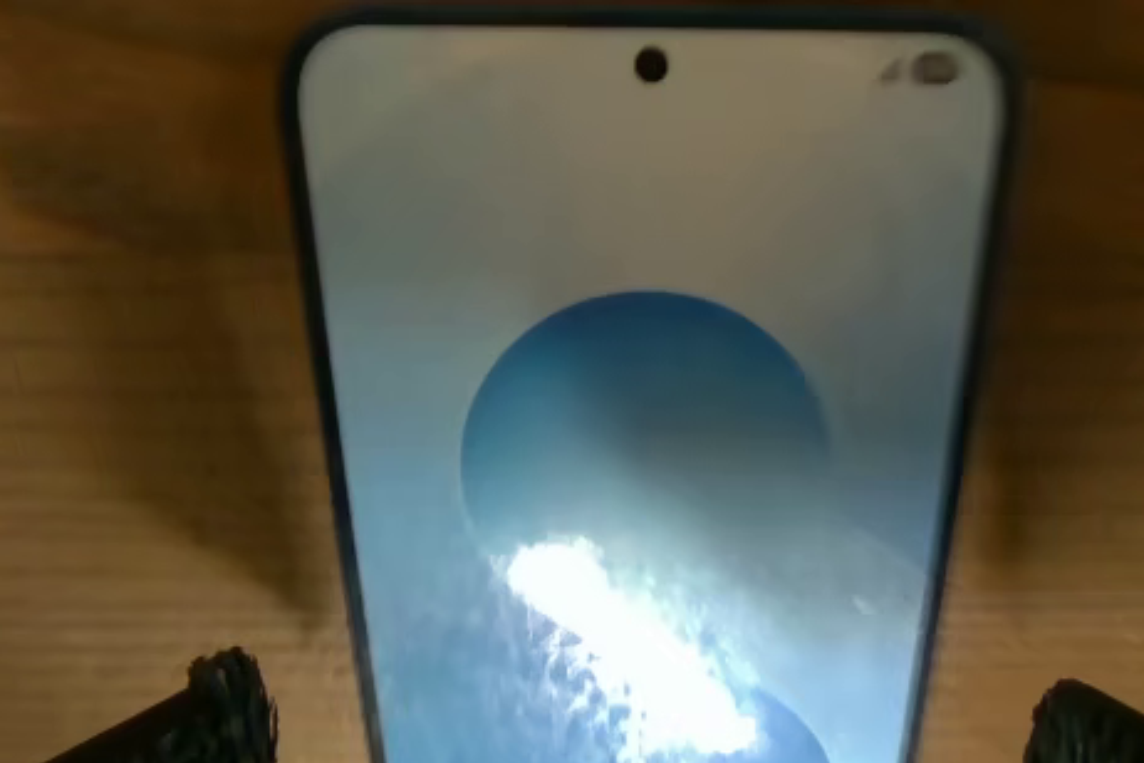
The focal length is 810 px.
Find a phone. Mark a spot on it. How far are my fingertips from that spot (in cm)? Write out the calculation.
Where the fingertips would meet: pixel (644, 732), depth ≈ 9.5 cm
Phone: pixel (650, 209), depth ≈ 9.1 cm
Forward = object depth - fingertip depth = 9.1 - 9.5 = -0.4 cm
Right of the fingertips ≈ 0.1 cm
Down from the fingertips ≈ -6.1 cm
Straight-line distance = √(forward² + right² + down²) = √((-0.4)² + 0.1² + (-6.1)²) = 6.1 cm
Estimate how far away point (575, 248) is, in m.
0.093
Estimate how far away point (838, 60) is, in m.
0.087
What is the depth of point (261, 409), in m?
0.099
